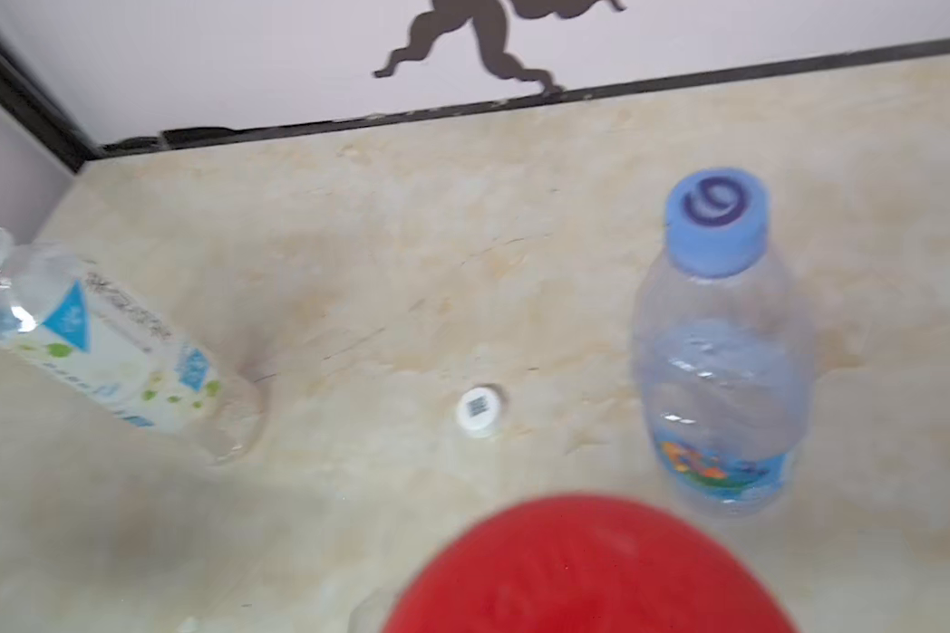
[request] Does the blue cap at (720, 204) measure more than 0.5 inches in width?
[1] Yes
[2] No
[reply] 1
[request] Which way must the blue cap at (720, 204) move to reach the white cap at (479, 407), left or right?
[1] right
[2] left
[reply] 2
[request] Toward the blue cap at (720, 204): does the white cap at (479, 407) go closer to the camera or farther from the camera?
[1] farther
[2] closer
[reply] 2
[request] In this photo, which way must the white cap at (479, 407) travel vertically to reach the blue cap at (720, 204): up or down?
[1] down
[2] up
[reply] 2
